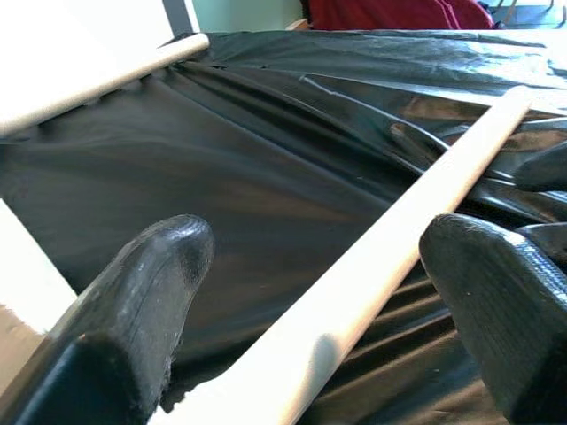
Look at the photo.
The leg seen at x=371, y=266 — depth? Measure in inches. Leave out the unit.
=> 7
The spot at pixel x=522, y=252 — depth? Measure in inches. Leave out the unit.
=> 3
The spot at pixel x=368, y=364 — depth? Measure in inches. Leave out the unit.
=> 7
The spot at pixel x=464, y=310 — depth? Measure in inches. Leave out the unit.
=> 3
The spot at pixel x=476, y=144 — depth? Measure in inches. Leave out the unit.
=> 11
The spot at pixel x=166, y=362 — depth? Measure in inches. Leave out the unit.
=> 3
